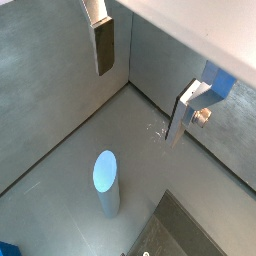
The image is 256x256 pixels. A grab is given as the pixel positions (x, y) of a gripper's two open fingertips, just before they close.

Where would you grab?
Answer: [[89, 183], [125, 181]]

